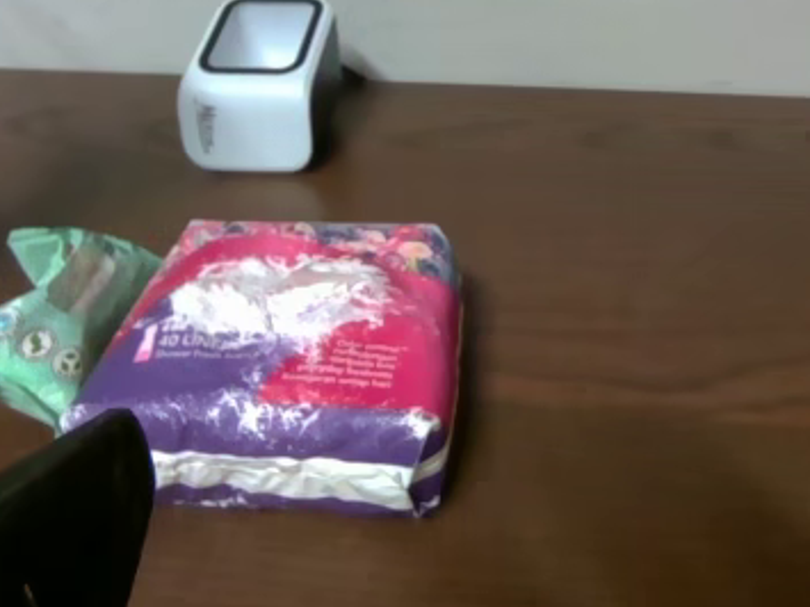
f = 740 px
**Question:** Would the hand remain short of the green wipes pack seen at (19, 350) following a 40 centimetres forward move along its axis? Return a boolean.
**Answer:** False

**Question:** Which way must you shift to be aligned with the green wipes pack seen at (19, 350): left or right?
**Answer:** Going by the photo, left.

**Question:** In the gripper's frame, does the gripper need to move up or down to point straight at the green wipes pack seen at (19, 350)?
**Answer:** Go down.

